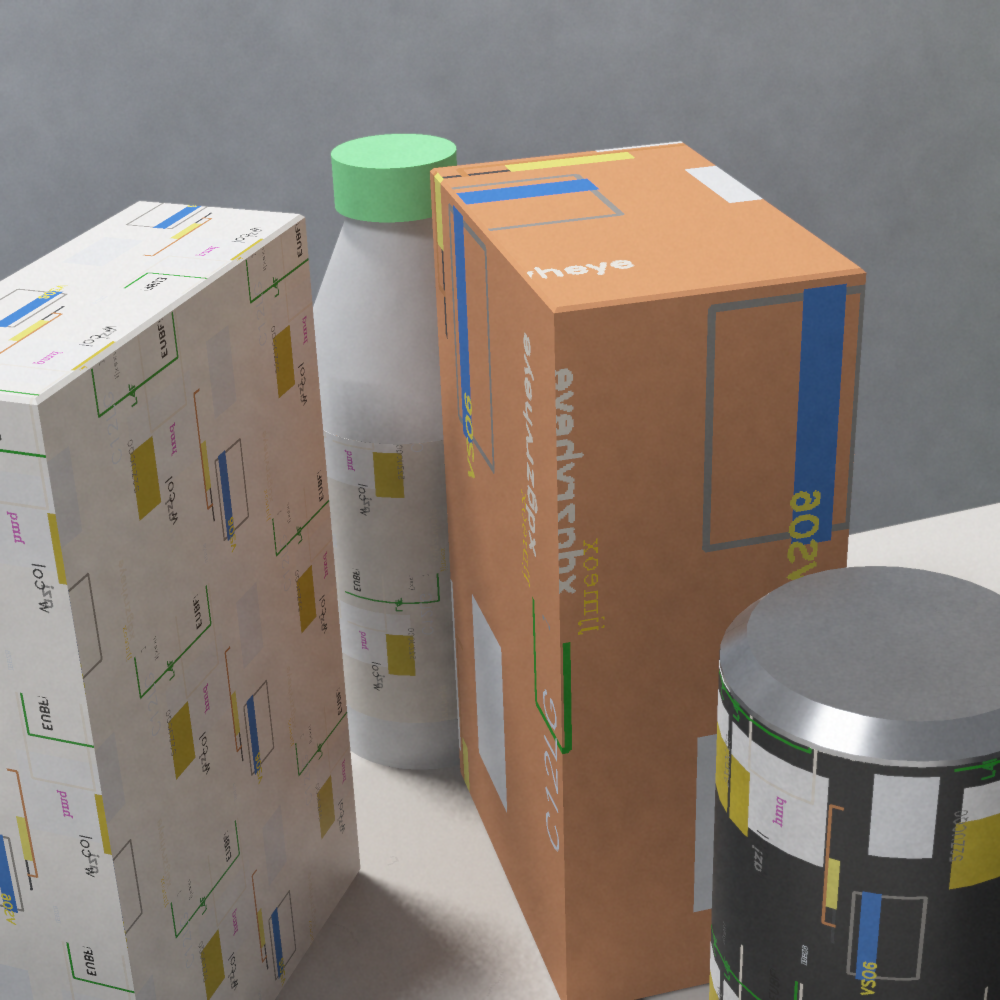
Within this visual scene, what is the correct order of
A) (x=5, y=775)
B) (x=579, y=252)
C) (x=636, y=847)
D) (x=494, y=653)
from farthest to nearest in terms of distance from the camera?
(x=494, y=653)
(x=636, y=847)
(x=579, y=252)
(x=5, y=775)

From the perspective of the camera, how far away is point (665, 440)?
1.068ft

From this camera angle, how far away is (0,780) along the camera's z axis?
0.313 m

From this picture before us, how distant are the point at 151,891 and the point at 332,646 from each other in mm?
83

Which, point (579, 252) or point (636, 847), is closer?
point (579, 252)

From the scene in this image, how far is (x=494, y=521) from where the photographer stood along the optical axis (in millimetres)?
379

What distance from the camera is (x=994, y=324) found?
39.46 inches

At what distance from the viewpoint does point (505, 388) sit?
0.351 metres

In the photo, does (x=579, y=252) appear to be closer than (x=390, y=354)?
Yes

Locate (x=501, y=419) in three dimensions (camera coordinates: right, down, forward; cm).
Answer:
(0.0, -1.7, 35.9)

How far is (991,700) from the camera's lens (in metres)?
0.249

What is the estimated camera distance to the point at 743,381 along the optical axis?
0.325 meters

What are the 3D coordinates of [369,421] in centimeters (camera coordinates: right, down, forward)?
(-3.2, -1.9, 42.2)

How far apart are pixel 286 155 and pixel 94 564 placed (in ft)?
1.803

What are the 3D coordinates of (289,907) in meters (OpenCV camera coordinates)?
(-0.047, 0.091, 0.390)

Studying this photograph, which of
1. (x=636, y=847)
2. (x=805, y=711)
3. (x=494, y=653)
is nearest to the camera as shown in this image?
(x=805, y=711)

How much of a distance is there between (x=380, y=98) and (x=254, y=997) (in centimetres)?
53.1

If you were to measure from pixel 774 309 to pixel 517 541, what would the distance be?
0.076 metres

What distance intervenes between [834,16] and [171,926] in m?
0.679

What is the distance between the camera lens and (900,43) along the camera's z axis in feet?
2.966

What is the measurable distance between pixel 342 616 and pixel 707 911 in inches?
5.06

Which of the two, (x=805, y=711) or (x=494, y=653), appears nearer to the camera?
(x=805, y=711)

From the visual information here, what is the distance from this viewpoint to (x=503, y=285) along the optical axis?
1.116ft
